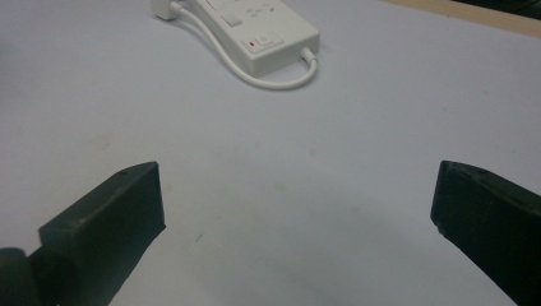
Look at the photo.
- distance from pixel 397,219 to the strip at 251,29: 24 centimeters
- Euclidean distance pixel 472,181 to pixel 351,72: 24 centimeters
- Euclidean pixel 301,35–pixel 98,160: 23 centimeters
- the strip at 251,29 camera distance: 30 centimeters
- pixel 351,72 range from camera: 29 centimeters
